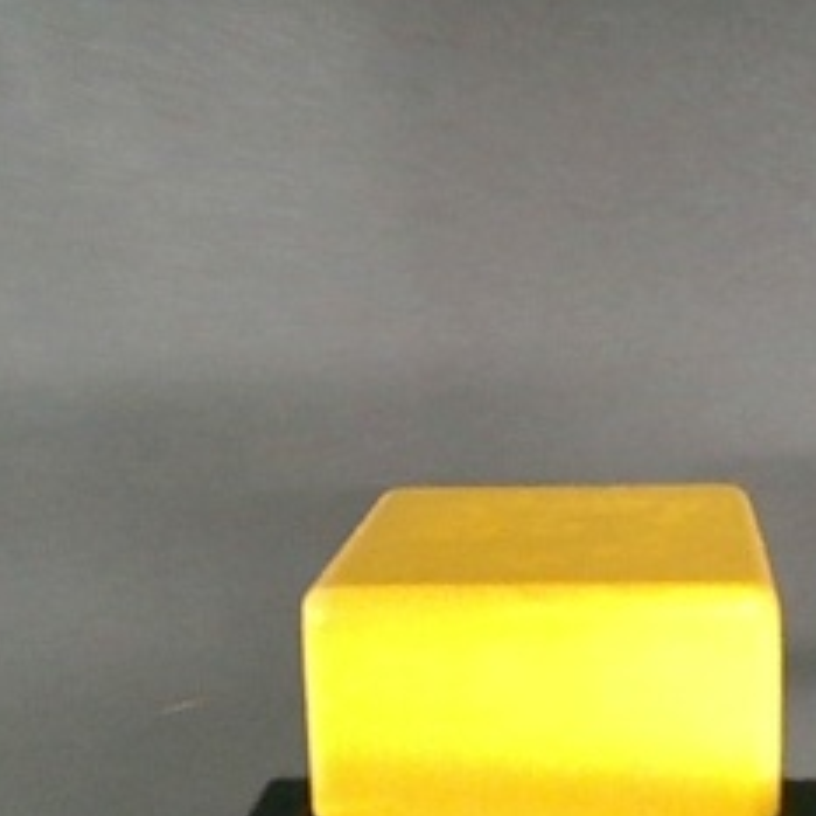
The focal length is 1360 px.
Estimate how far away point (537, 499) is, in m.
0.18
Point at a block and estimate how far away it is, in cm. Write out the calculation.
Pixel: (544, 649)
Opposite edges: (309, 754), (782, 754)
Apparent size = 782 - 309 = 473 px
True size: about 4.9 cm
Distance = focal length * true size / apparent size = 1360 * 4.9 / 473 = 14.1 cm
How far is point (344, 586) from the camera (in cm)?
13.8
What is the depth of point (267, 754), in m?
0.26
